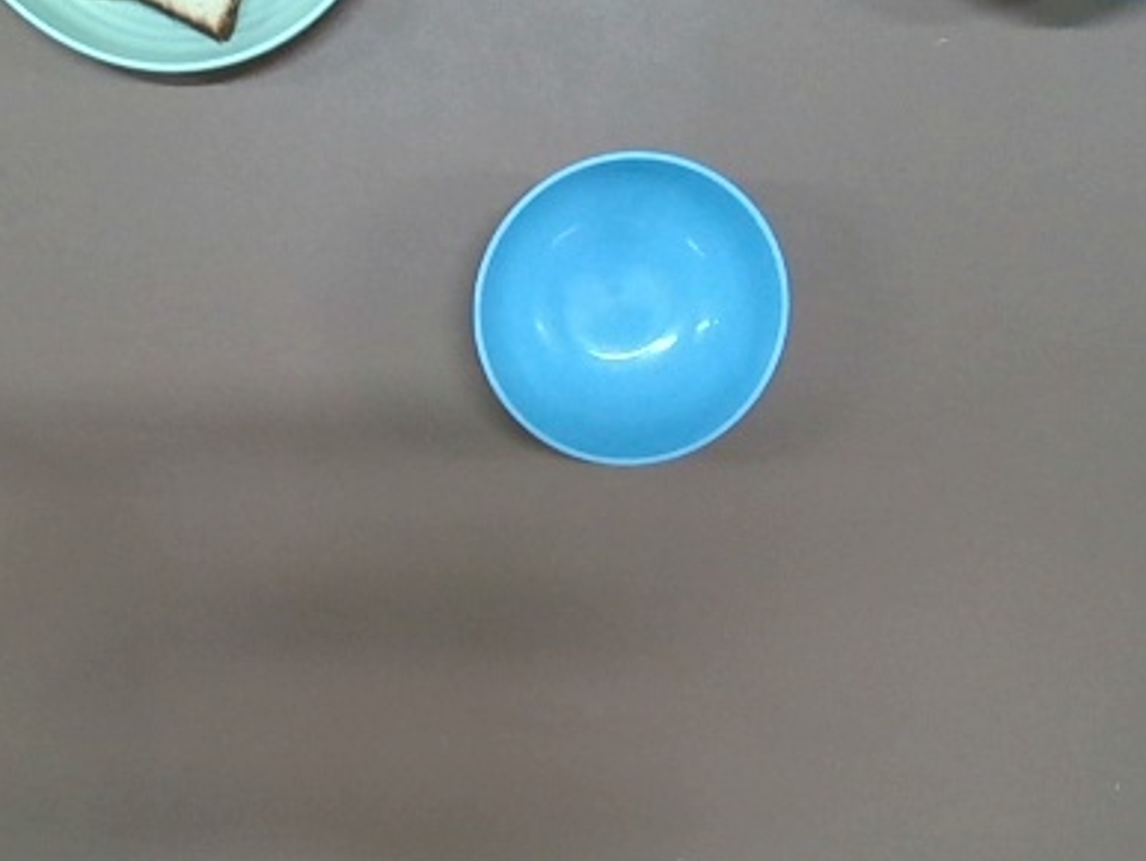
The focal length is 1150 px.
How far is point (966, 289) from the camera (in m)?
0.539
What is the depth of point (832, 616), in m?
0.581
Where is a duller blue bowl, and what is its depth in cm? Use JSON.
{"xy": [633, 277], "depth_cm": 52.5}
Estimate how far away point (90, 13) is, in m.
0.498
